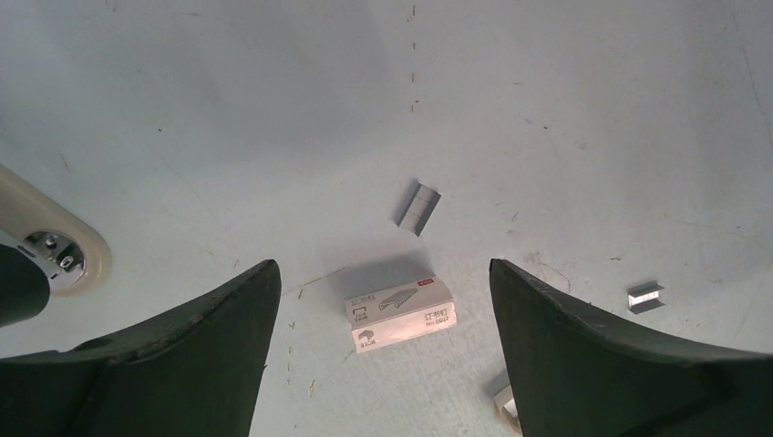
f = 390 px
**Could you work out how far sideways the hand must move to line up with the small cardboard box @ (x=404, y=311)?**
right by 0.9 centimetres

**How far does the hand have to reach forward to get level with the small cardboard box @ (x=404, y=311)?**
0.8 centimetres

